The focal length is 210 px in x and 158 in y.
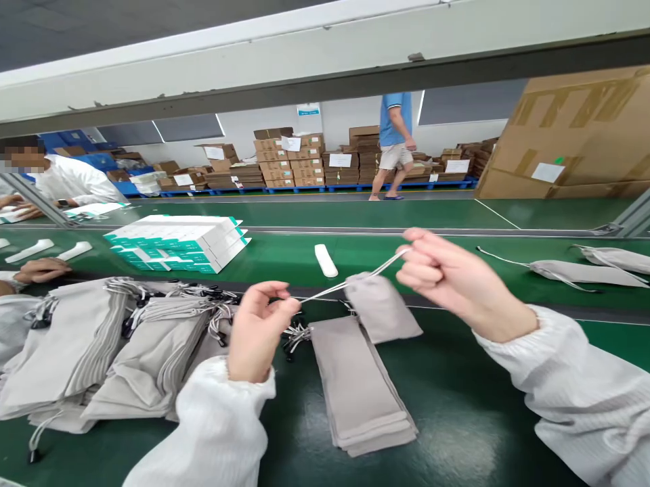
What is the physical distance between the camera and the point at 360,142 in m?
3.176

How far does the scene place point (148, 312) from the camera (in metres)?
0.314

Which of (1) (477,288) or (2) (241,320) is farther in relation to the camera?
(2) (241,320)

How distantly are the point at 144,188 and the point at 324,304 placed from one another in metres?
5.224

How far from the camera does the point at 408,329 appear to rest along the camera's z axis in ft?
0.992

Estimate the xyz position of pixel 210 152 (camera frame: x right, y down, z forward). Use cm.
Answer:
(-195.9, -207.6, 361.0)

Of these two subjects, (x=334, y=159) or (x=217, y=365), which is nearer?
(x=217, y=365)

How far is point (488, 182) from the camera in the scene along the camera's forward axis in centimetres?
125.9

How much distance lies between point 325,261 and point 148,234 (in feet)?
1.597

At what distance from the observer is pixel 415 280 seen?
22.9 centimetres

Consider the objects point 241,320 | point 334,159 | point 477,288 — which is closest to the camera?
point 477,288

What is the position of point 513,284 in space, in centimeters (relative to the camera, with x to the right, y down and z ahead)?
(46.3, 13.6, 53.9)

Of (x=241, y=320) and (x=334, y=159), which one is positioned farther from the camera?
(x=334, y=159)

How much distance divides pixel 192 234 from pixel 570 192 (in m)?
1.380

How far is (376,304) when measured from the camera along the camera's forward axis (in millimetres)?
256

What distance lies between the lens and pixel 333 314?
0.433m

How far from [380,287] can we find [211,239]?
472 millimetres

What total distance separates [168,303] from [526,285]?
2.465 feet

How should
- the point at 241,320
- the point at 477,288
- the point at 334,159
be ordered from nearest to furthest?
the point at 477,288
the point at 241,320
the point at 334,159

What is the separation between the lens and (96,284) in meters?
0.306

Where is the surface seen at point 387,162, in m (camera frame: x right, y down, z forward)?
(0.674, -1.175, 2.369)

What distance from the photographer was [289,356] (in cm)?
34.0

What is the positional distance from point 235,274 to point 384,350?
0.479 m
